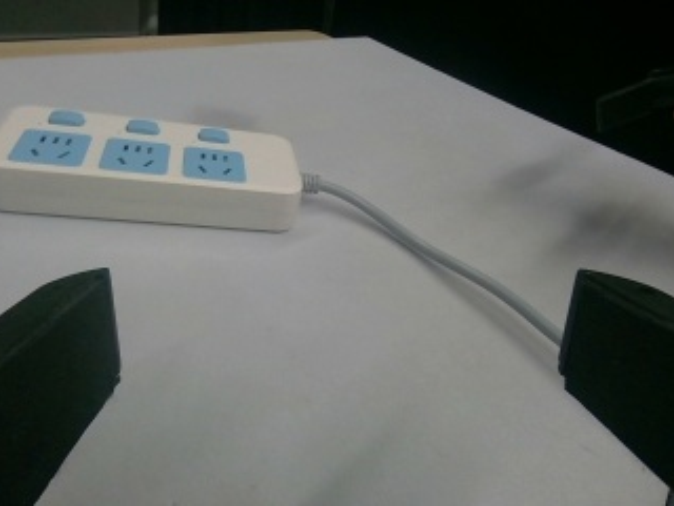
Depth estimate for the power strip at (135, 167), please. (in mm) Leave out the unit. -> 228
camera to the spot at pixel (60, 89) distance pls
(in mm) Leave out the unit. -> 330
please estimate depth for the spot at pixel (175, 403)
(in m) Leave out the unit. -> 0.167
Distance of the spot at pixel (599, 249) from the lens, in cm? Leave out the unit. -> 35.3
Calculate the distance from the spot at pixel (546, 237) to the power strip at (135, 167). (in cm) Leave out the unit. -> 28.5
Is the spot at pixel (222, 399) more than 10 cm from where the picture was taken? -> Yep
